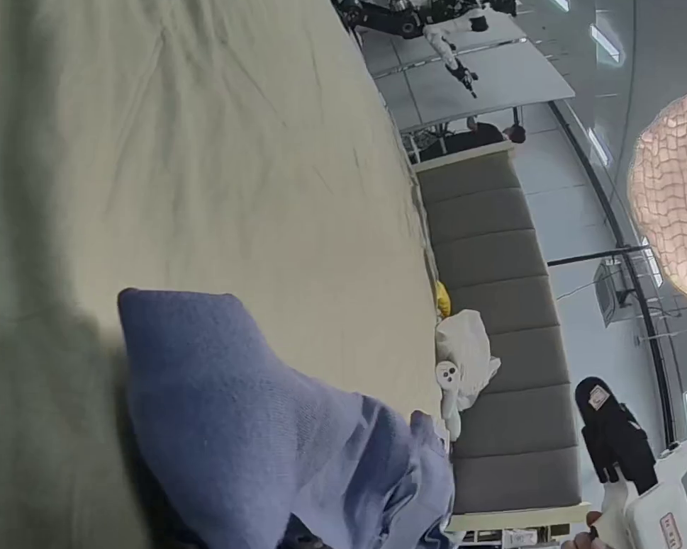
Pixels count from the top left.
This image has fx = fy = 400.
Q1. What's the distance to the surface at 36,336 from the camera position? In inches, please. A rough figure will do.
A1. 3 inches

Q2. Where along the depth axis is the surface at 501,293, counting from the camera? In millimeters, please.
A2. 1135 millimeters

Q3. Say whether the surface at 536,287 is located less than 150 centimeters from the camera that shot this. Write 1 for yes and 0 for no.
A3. 1

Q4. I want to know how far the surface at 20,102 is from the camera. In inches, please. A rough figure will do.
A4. 3 inches

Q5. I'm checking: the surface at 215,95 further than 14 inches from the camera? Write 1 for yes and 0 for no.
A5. 0

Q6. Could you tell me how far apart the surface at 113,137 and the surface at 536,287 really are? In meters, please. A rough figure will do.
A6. 1.18 meters

